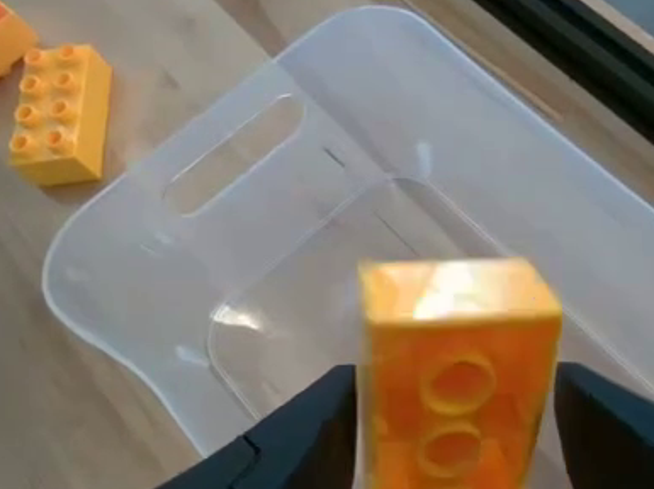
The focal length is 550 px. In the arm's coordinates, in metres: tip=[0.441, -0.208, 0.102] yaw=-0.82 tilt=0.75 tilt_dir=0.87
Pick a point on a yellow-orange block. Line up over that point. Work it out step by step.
Yellow-orange block: at (461, 408)
Going straight down, the gripper lands at: (459, 385)
Error right in the picture ≈ 0.000 m
Error up in the picture ≈ -0.006 m
Picture right, in the arm's axes = (cos(yaw), sin(yaw)) = (cos(-0.82), sin(-0.82)) = (0.682, -0.731)
Picture up, in the arm's axes = (-sin(yaw), cos(yaw)) = (0.731, 0.682)
Move = error right × picture right + error up × picture up = 0.000 × (0.682, -0.731) + (-0.006) × (0.731, 0.682) = (-0.004, -0.004) m
Goal = tip + move = (0.441, -0.208) + (-0.004, -0.004) = (0.437, -0.212) m
Length of the move = √((-0.004)² + (-0.004)²) = 0.006 m
Lined up already (within 0.02 m)? 0.006 < 0.02, so yes
